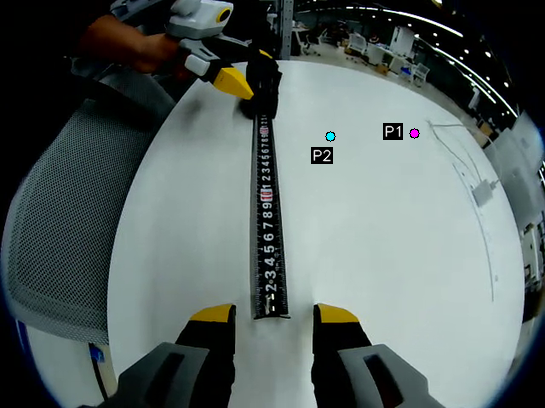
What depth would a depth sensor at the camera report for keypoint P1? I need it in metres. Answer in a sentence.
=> From the viewpoint of this photo, keypoint P1 is 0.250 meters away.
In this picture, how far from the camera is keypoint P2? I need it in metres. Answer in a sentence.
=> The photo places keypoint P2 at a depth of 0.219 meters.
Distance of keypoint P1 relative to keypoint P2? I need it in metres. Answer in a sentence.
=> The distance from keypoint P2 to keypoint P1 is 0.212 meters.
